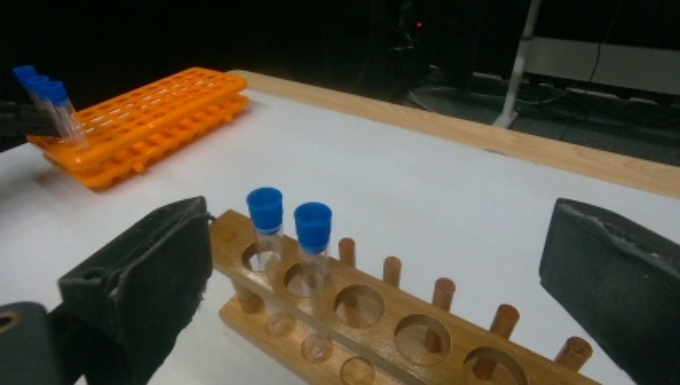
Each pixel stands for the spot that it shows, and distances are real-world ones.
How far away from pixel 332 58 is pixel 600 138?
1238 mm

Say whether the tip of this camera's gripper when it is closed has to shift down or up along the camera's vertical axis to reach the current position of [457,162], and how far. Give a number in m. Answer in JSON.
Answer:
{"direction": "up", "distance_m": 0.039}

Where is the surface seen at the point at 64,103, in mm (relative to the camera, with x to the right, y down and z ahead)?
(-261, -84, 329)

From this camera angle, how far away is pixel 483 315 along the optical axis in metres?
0.24

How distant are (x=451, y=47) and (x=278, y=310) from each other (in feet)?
6.05

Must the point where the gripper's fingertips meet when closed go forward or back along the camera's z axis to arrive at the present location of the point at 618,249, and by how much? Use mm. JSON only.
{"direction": "back", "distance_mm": 46}

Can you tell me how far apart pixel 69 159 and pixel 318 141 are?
0.26 metres

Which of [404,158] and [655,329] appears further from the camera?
[404,158]

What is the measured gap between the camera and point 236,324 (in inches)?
9.20

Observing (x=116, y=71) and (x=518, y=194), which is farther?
(x=116, y=71)

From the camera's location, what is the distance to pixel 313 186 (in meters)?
0.37

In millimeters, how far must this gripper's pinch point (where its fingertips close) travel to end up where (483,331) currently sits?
80

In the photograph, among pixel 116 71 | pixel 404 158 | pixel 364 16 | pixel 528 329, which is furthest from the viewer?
pixel 364 16

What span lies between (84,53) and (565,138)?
1829 mm

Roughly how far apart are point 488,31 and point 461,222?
1.92 m

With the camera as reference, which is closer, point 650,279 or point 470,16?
point 650,279

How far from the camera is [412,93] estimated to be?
1.99 m

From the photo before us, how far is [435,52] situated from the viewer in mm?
2017

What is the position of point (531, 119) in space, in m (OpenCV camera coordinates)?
(0.927, -0.350, 1.673)

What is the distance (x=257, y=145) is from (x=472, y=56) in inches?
56.02

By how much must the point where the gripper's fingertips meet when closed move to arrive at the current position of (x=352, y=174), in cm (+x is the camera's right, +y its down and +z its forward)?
(0.5, -2.6, 26.8)

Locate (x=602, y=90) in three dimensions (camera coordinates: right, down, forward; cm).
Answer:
(133.0, -51.3, 175.1)

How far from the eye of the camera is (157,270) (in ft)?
0.21

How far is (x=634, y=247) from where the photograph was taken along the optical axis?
2.52 inches

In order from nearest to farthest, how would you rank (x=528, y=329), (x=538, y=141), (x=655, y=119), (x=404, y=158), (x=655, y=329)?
(x=655, y=329)
(x=528, y=329)
(x=404, y=158)
(x=538, y=141)
(x=655, y=119)

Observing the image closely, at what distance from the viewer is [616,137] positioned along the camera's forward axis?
1.52 meters

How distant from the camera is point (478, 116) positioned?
1747mm
